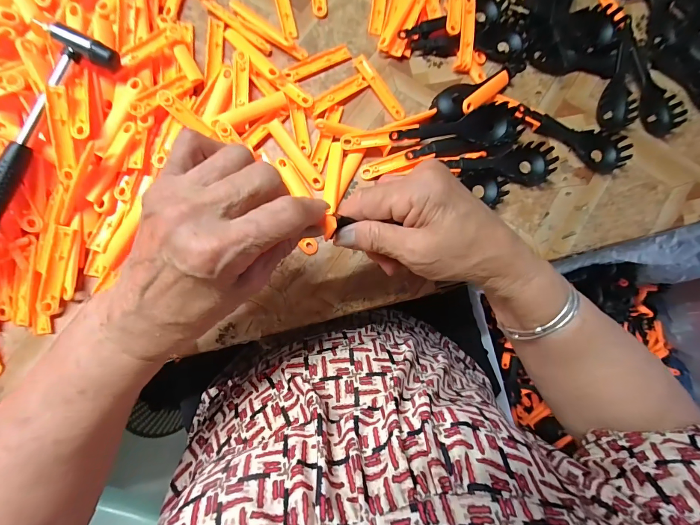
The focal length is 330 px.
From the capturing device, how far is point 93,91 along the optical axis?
0.28 meters

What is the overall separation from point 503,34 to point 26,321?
1.761 feet

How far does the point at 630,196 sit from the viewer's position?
14.09 inches

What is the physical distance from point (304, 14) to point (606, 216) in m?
0.38

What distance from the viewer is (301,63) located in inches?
12.98

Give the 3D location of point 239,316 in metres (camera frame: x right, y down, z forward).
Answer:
(-0.102, 0.050, 0.303)

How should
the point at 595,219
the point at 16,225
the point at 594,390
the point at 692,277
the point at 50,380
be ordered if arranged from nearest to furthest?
the point at 50,380 < the point at 594,390 < the point at 16,225 < the point at 595,219 < the point at 692,277

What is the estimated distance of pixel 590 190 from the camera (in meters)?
0.35

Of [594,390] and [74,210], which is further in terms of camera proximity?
[74,210]

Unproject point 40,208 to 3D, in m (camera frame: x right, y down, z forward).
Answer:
(-0.262, -0.045, 0.278)

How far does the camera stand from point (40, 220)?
0.28 meters

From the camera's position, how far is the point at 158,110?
0.968ft

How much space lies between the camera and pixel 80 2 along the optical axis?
0.28 meters

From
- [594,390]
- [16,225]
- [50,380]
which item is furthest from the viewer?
[16,225]

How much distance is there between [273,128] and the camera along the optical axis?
0.31 meters

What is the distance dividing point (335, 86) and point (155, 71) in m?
0.17

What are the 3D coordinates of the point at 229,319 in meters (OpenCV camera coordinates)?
(-0.110, 0.052, 0.301)

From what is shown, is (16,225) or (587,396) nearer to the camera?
(587,396)

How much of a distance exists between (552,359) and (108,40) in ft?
1.49

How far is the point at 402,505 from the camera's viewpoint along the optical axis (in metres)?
0.17

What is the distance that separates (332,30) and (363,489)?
0.40 m

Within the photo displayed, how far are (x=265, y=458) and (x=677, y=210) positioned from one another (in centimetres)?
47.9

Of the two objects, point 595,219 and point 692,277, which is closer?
point 595,219
